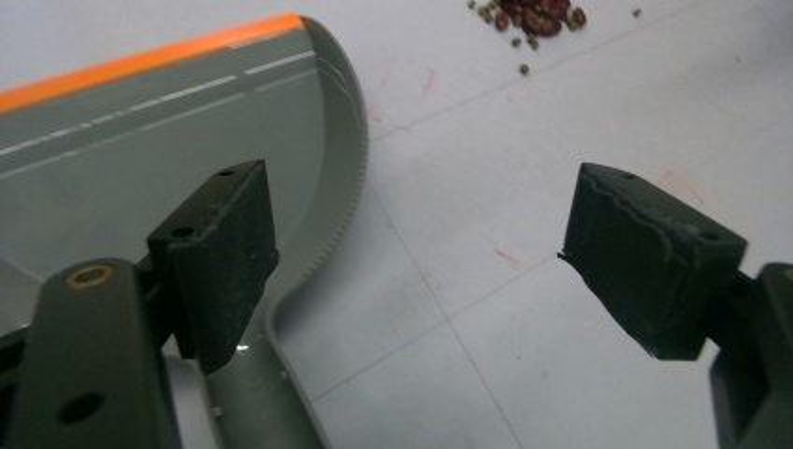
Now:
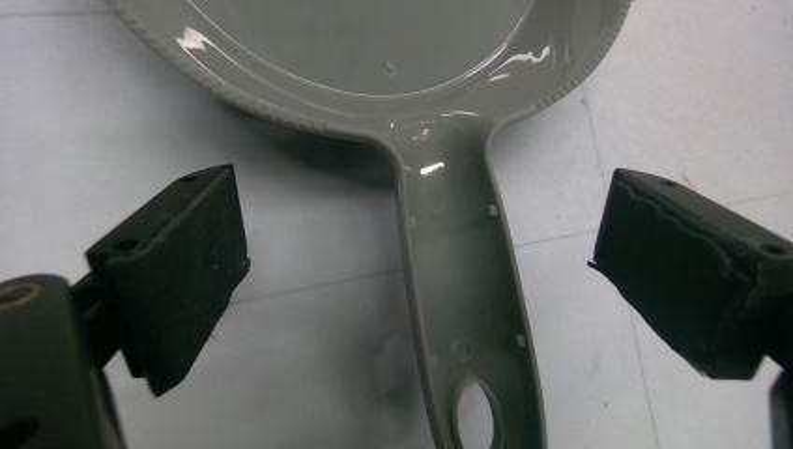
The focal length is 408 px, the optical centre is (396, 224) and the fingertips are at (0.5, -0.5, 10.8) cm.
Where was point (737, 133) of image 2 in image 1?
[533, 198]
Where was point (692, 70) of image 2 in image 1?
[475, 163]
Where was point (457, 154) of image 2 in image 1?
[251, 333]
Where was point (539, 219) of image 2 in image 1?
[378, 339]
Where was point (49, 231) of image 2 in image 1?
out of view
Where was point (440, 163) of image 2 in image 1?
[244, 345]
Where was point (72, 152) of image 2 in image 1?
out of view
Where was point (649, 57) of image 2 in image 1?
[435, 167]
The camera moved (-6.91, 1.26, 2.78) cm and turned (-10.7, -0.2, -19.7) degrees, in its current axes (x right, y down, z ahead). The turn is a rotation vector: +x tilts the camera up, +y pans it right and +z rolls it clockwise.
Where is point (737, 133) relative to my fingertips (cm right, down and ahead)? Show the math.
Match in image 1: (533, 198)
Lens distortion: small
Corrected for the turn = (533, 198) rotated by (10.7, 0.2, 19.7) degrees = (551, 171)
Parallax in x = 551 − 737 = -186 px
Pixels from centre = 551 − 396 = 155 px
Depth = (focal length × move right − pixels from centre × move ahead) / parallax = (408 × (-6.91) − 155 × 2.78) / (-186) = (-2819.28 − 430.9) / (-186) = -3250.18 / (-186) = 17.5 cm
Right of the camera ≈ 14.8 cm
Down from the camera ≈ -4.0 cm
From the fingertips = (right, down, depth) − fingertips = (14.8, -4.0, 17.5) − (0.5, -0.5, 10.8) = (14.3, -3.5, 6.7) cm
Would closing now pinch that exact spot? no
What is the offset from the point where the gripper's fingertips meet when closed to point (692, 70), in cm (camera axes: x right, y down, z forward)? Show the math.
Match in image 1: (475, 163)
Lens distortion: small
Corrected for the turn = (475, 163) rotated by (10.7, 0.2, 19.7) degrees = (510, 116)
Parallax in x = 510 − 692 = -182 px
Pixels from centre = 510 − 396 = 114 px
Depth = (focal length × move right − pixels from centre × move ahead) / parallax = (408 × (-6.91) − 114 × 2.78) / (-182) = (-2819.28 − 316.92) / (-182) = -3136.2 / (-182) = 17.2 cm
Right of the camera ≈ 12.6 cm
Down from the camera ≈ -6.7 cm
From the fingertips = (right, down, depth) − fingertips = (12.6, -6.7, 17.2) − (0.5, -0.5, 10.8) = (12.1, -6.2, 6.4) cm
Would closing now pinch that exact spot? no
